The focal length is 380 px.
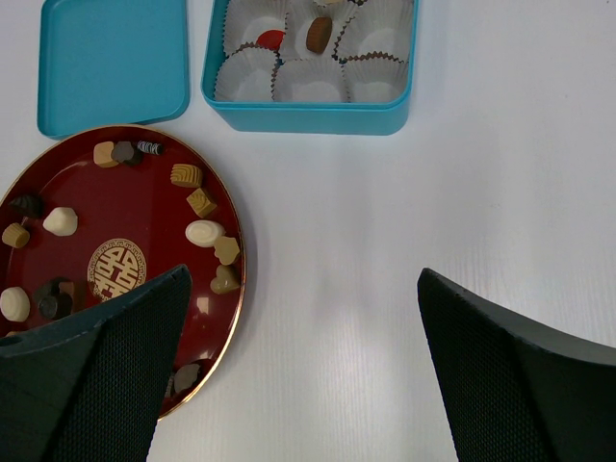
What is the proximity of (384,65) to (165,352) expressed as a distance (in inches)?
12.13

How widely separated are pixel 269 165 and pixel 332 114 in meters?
0.087

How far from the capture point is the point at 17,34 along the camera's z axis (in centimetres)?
46.4

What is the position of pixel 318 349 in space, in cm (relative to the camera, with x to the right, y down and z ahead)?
(0.8, 10.8, 34.0)

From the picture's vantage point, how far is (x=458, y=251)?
32.7 centimetres

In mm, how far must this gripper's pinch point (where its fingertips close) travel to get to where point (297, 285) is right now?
205

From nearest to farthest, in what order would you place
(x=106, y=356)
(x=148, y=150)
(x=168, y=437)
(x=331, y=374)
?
(x=106, y=356), (x=331, y=374), (x=168, y=437), (x=148, y=150)

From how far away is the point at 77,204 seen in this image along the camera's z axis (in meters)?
0.409

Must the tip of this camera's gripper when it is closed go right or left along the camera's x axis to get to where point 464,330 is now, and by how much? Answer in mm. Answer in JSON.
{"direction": "right", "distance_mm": 47}

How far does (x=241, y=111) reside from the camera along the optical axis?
0.334 meters

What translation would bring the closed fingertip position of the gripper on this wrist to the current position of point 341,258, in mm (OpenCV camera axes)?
(32, 7, 197)

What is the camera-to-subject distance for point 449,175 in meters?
0.337

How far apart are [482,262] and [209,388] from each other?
0.900 ft

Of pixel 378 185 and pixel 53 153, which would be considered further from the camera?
pixel 53 153

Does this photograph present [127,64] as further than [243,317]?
Yes

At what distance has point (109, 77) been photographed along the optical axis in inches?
16.84

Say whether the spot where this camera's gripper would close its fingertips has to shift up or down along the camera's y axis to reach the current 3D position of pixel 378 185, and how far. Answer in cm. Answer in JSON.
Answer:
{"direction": "up", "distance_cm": 6.0}

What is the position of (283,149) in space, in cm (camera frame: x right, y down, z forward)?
(-2.6, -8.0, 37.3)

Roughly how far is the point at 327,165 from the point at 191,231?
14.7cm

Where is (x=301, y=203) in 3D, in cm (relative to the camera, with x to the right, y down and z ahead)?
(-0.7, -2.6, 36.1)

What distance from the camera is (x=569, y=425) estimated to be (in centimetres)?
6.5

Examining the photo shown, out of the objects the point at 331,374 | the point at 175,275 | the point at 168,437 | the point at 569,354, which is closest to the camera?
the point at 569,354

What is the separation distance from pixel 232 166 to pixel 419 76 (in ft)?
0.659

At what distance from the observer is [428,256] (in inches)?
13.04

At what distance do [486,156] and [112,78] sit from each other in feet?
1.341

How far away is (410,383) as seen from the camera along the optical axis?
320 mm

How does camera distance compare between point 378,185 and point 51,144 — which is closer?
point 378,185
